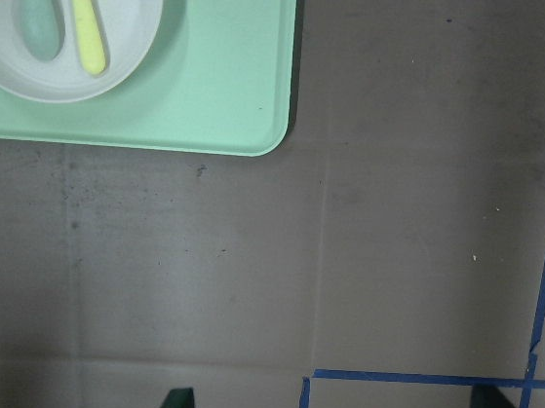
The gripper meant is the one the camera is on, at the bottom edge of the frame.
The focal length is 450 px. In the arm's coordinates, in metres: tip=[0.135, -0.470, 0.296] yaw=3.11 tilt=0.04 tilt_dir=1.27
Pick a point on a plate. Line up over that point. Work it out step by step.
Plate: at (129, 21)
Spot straight below the gripper: (312, 252)
Error right in the picture ≈ -0.164 m
Error up in the picture ≈ 0.219 m
Picture right, in the arm's axes = (cos(yaw), sin(yaw)) = (cos(3.11), sin(3.11)) = (-1.000, 0.032)
Picture up, in the arm's axes = (-sin(yaw), cos(yaw)) = (-0.032, -1.000)
Move = error right * picture right + error up * picture up = -0.164 * (-1.000, 0.032) + 0.219 * (-0.032, -1.000) = (0.157, -0.224) m
Target = tip + move = (0.135, -0.470) + (0.157, -0.224) = (0.292, -0.694) m
Distance to move = sqrt(0.157^2 + (-0.224)^2) = 0.274 m
Lined up before the move (within 0.02 m)? 0.274 >= 0.02, so no
